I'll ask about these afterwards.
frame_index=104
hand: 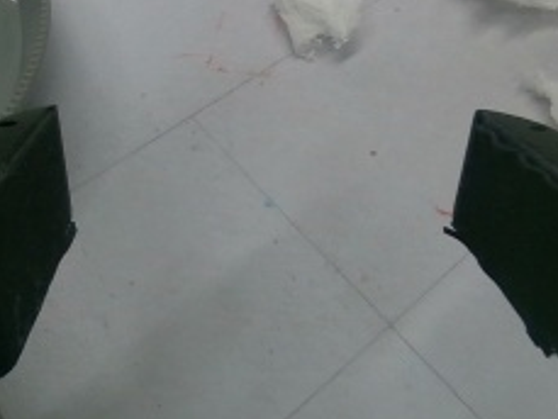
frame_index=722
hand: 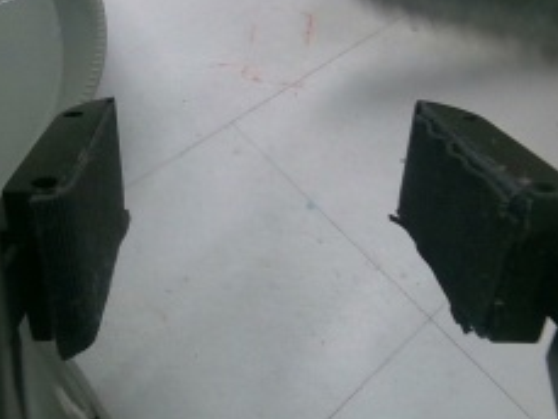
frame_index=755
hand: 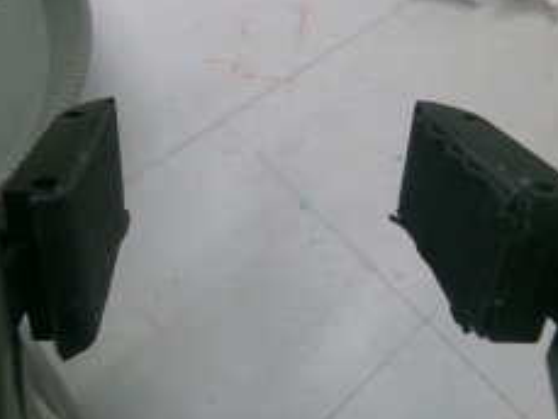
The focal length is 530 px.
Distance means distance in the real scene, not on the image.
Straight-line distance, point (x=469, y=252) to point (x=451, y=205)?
Looks like 9 mm.
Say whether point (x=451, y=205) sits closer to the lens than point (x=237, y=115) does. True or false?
true
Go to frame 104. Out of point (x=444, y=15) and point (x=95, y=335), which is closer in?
Point (x=95, y=335) is nearer.
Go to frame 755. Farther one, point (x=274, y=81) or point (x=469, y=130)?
Point (x=274, y=81), it's more distant.
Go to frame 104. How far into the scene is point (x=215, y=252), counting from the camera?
Point (x=215, y=252) sits about 159 mm away.
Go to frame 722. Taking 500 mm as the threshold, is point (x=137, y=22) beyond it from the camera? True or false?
false
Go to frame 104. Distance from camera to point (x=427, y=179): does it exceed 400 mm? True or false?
false
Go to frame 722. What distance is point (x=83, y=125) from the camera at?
Somewhere near 95 mm.
